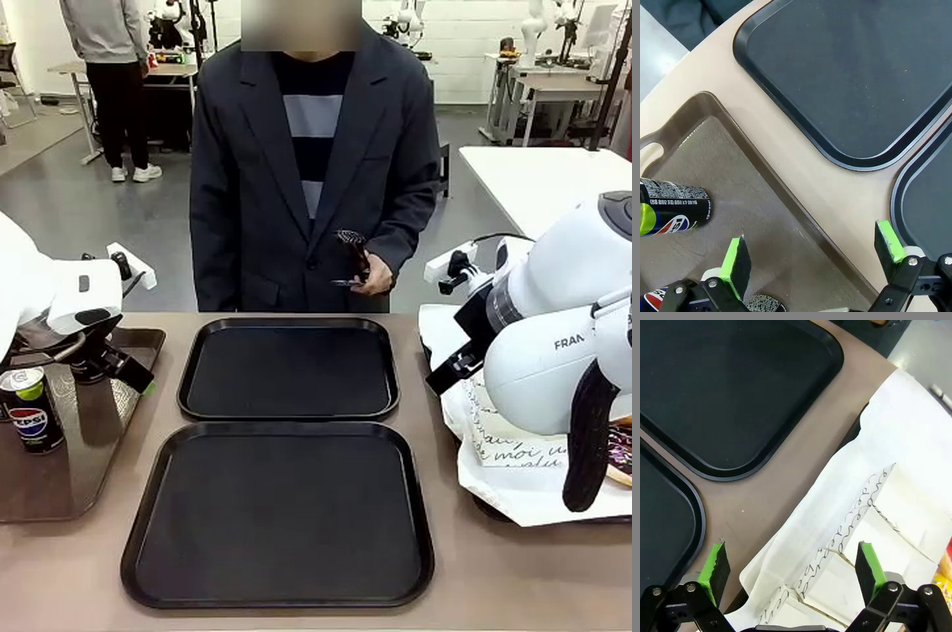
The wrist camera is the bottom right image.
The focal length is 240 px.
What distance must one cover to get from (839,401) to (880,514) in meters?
0.155

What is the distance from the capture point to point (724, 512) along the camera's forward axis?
240mm

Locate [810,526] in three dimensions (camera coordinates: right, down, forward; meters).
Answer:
(0.013, 0.047, 0.213)

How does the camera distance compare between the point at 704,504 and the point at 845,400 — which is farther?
the point at 845,400

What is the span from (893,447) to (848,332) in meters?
0.207

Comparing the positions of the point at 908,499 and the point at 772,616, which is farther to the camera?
the point at 908,499

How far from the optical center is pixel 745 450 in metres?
0.254

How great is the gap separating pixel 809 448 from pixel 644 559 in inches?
9.00

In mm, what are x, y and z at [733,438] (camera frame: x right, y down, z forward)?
(-70, -42, 254)

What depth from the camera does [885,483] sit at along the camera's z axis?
215 millimetres

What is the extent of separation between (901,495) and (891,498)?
0.046 ft

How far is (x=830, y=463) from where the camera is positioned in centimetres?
23.3

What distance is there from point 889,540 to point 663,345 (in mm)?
375

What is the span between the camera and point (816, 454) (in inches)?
10.59

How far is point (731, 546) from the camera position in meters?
0.235

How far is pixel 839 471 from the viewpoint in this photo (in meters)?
0.233

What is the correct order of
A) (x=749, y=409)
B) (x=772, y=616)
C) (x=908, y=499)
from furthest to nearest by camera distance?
(x=749, y=409) > (x=908, y=499) > (x=772, y=616)

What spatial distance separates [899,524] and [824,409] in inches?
6.35

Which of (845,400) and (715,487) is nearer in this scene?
(715,487)

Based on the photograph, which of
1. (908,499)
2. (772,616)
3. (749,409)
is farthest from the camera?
(749,409)

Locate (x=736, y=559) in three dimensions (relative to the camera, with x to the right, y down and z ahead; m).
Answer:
(-0.063, 0.088, 0.233)

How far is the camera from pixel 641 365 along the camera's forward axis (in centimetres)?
25.1

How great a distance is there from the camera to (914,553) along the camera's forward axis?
0.681 feet
